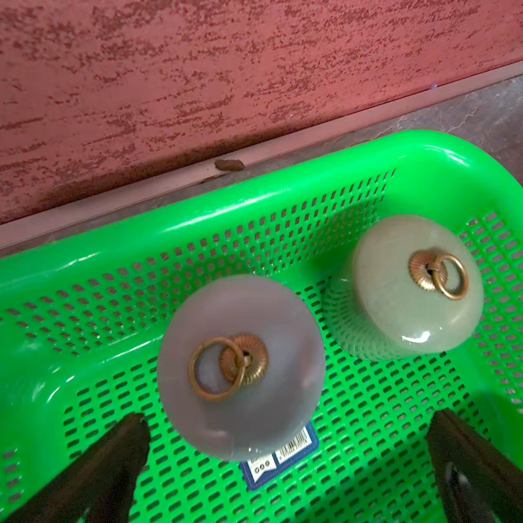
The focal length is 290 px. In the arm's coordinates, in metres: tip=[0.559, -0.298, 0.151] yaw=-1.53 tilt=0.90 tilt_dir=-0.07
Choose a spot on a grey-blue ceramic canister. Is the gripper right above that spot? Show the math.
Grey-blue ceramic canister: at (242, 366)
Going straight down, the gripper lands at: (276, 419)
Error right in the picture ≈ -0.015 m
Error up in the picture ≈ 0.020 m
Picture right, in the arm's axes = (cos(yaw), sin(yaw)) = (cos(-1.53), sin(-1.53)) = (0.041, -0.999)
Picture up, in the arm's axes = (-sin(yaw), cos(yaw)) = (0.999, 0.041)
Move = error right * picture right + error up * picture up = -0.015 * (0.041, -0.999) + 0.020 * (0.999, 0.041) = (0.019, 0.016) m
Target = tip + move = (0.559, -0.298) + (0.019, 0.016) = (0.578, -0.282) m
Distance to move = sqrt(0.019^2 + 0.016^2) = 0.025 m
Lined up (within 0.02 m)? 0.025 >= 0.02, so no
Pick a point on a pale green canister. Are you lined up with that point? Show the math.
Pale green canister: at (411, 280)
Going straight down, the gripper lands at: (276, 419)
Error right in the picture ≈ 0.073 m
Error up in the picture ≈ 0.063 m
Picture right, in the arm's axes = (cos(yaw), sin(yaw)) = (cos(-1.53), sin(-1.53)) = (0.041, -0.999)
Picture up, in the arm's axes = (-sin(yaw), cos(yaw)) = (0.999, 0.041)
Move = error right * picture right + error up * picture up = 0.073 * (0.041, -0.999) + 0.063 * (0.999, 0.041) = (0.066, -0.070) m
Target = tip + move = (0.559, -0.298) + (0.066, -0.070) = (0.625, -0.368) m
Distance to move = sqrt(0.066^2 + (-0.070)^2) = 0.096 m
Lined up (within 0.02 m)? 0.096 >= 0.02, so no
